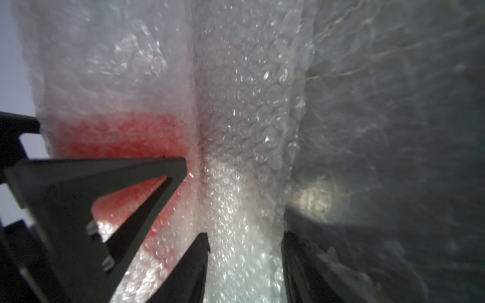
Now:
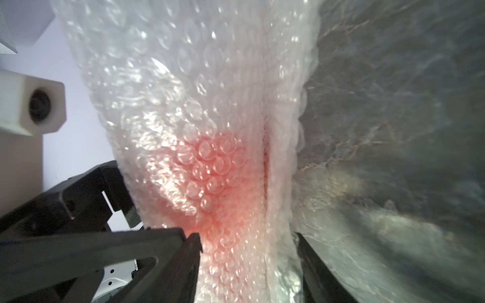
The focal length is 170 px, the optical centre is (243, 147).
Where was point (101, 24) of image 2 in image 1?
out of view
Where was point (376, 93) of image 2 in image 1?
[323, 145]
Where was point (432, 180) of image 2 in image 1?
[365, 235]
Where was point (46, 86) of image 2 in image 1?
out of view
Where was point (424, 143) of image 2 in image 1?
[360, 200]
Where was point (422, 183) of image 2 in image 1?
[357, 236]
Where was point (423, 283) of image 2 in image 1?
out of view
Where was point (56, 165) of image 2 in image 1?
out of view
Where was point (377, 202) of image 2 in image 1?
[320, 247]
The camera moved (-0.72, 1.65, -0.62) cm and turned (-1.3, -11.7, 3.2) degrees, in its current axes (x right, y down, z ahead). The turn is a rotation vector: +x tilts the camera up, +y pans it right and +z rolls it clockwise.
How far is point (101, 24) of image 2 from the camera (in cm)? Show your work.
Match in image 1: out of view, so can't triangulate
Depth by eye ≈ 5.5 cm
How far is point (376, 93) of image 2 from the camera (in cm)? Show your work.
Match in image 1: (323, 145)
Lens distortion: small
With the camera's turn undone = (323, 145) rotated by (1.3, 11.7, -3.2) degrees = (370, 134)
Disparity in y = 134 − 93 = 41 px
Pixels from centre = 134 − 147 = -13 px
Depth = (focal length × move down − pixels from centre × move ahead) ÷ disparity = (170 × 1.65 − (-13) × (-0.62)) ÷ 41 = (280.5 − 8.06) ÷ 41 = 272.44 ÷ 41 = 6.6 cm
